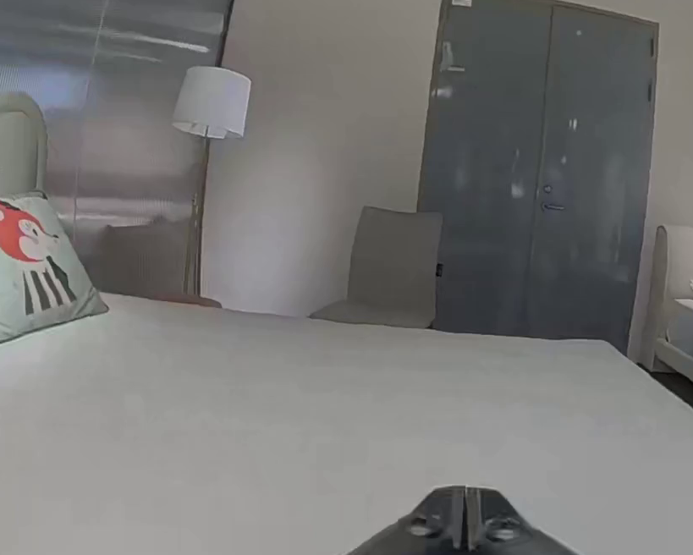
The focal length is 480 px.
Q1. Which one is deeper in the image, point (376,367) or point (523,83)?
A1. Point (523,83).

Q2. distance camera point (638,225)
In m, please. Roughly is fine.
A2. Approximately 2.6 metres.

Q3. does the camera sit more than 4.4 metres from point (275,237)
Answer yes or no.
A3. No.

Q4. At what distance from the camera does point (607,147) appear? In m, please. Roughly is fine.
A4. Approximately 2.6 metres.

Q5. Does point (175,284) sit beyond the 1.3 metres mark from the camera? Answer yes or no.
A5. Yes.

Q6. Tell me the distance between point (523,83) and point (638,225). In m, please. Roughly is fine.
A6. Approximately 1.2 metres.

Q7. Any idea how far point (580,31) is from point (607,147)? In m, please. Roughly is fine.
A7. Approximately 0.8 metres.

Q8. Tell me the distance between the camera and point (580,31). In m, please. Roughly is fine.
A8. Approximately 2.5 metres.

